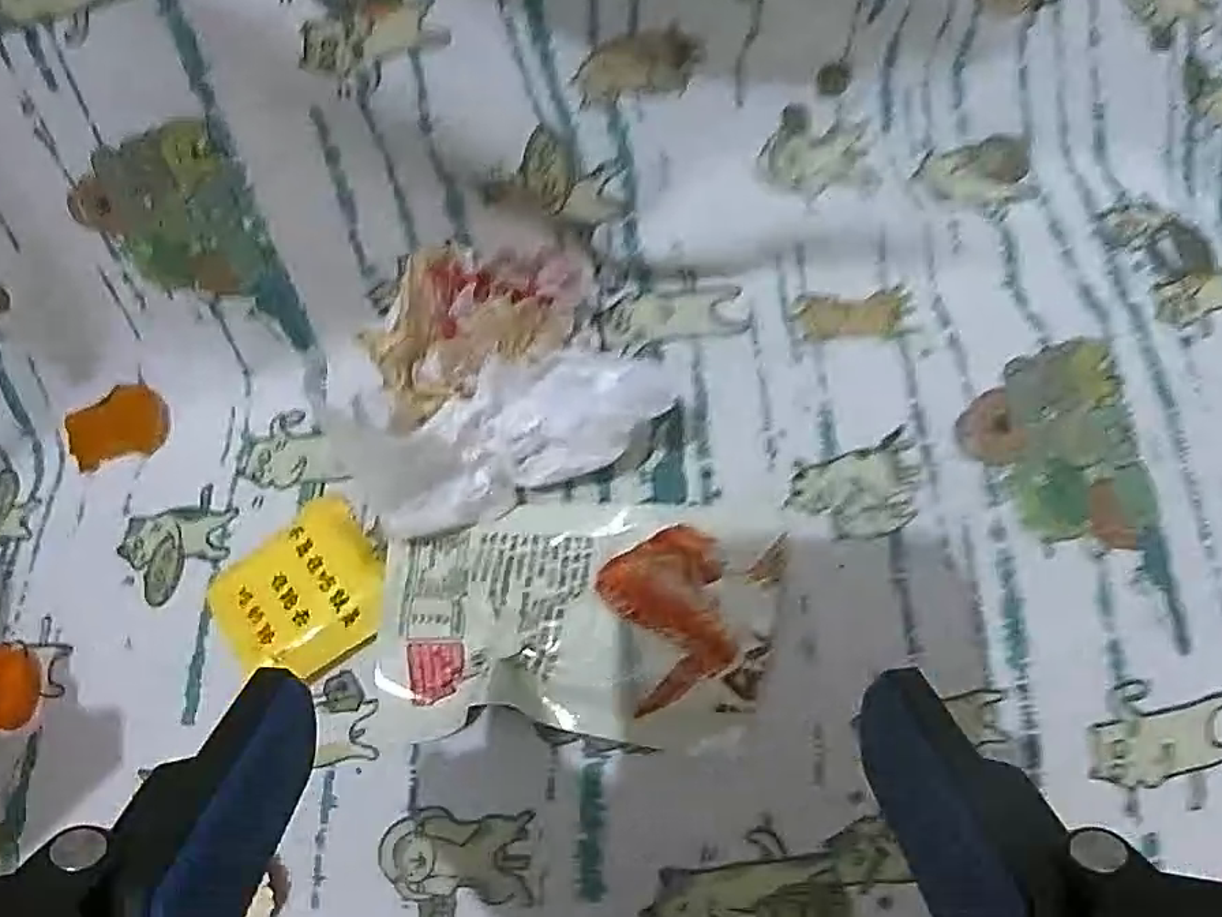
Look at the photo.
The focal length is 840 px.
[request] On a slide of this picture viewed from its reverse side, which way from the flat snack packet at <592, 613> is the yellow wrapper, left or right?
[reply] right
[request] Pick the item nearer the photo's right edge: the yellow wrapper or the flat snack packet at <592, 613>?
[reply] the flat snack packet
